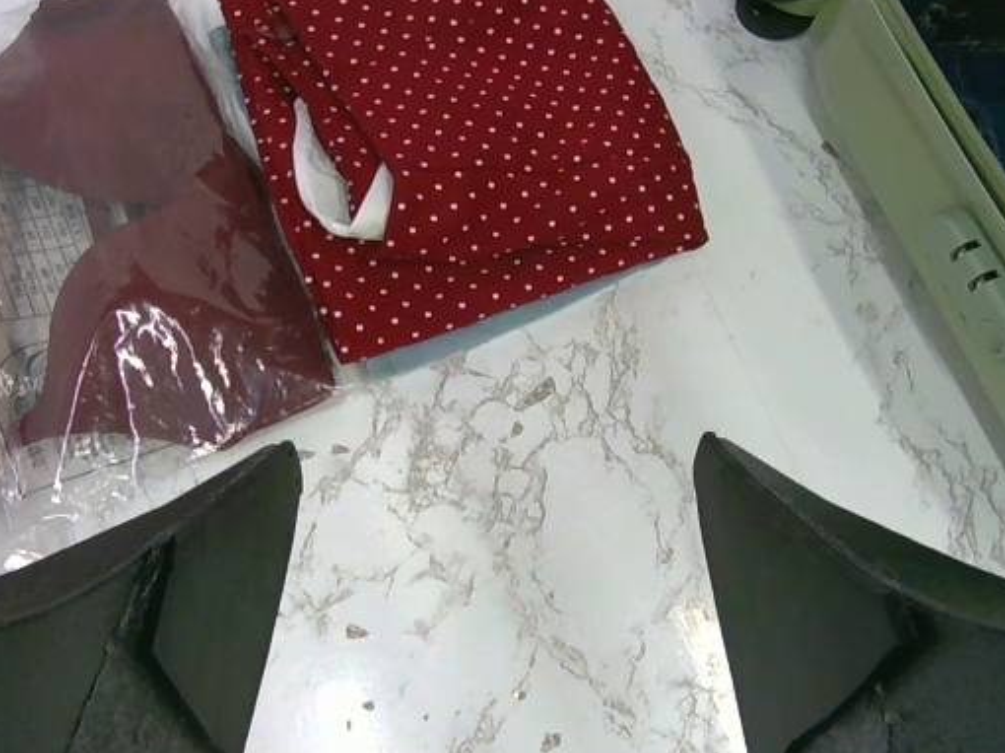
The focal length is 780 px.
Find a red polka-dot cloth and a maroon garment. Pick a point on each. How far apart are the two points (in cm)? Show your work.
Red polka-dot cloth: at (464, 58), depth ≈ 41.8 cm
Maroon garment: at (184, 328), depth ≈ 38.6 cm
Gap across the image ≈ 20.3 cm
Depth gap = 41.8 − 38.6 = 3.2 cm
Distance = √(gap across the image² + depth gap²) = √(20.3² + 3.2²) = 20.6 cm
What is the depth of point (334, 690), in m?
0.36
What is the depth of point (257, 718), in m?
0.35
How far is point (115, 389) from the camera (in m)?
0.38
